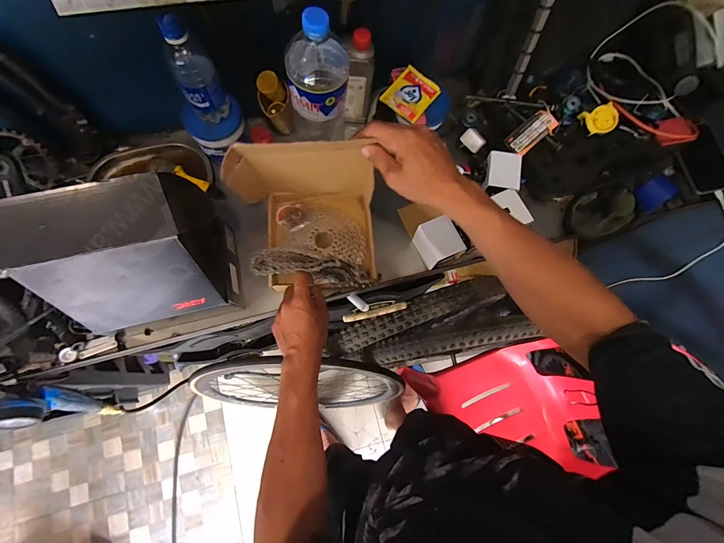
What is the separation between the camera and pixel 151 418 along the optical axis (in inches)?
51.32

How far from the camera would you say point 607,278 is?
40.98 inches

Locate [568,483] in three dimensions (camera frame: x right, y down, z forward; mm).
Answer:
(178, 183, 281)

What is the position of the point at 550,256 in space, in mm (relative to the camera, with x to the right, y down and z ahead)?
(206, -16, 357)

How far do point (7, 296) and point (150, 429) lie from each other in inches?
39.65

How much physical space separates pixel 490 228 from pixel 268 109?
469mm

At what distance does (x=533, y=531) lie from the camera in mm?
236

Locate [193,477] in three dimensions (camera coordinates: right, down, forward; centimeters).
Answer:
(-64.9, 79.5, 125.9)

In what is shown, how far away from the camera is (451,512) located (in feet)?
0.97

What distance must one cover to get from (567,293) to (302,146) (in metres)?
0.35

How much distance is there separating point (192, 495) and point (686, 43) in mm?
1884

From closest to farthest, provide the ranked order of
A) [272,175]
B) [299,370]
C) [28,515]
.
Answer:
[299,370], [272,175], [28,515]

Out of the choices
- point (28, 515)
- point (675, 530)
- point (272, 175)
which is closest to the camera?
point (675, 530)

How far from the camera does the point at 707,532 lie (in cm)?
19.0

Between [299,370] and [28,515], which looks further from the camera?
[28,515]

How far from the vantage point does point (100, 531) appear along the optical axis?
46.89 inches

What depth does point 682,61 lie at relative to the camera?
0.60 m

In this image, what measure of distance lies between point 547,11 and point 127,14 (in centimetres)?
63.7

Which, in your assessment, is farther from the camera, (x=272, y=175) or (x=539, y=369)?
(x=539, y=369)

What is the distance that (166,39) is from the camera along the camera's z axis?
44.3 centimetres

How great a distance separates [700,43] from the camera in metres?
0.61

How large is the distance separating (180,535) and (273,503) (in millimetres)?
1250

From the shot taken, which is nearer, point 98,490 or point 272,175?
point 272,175
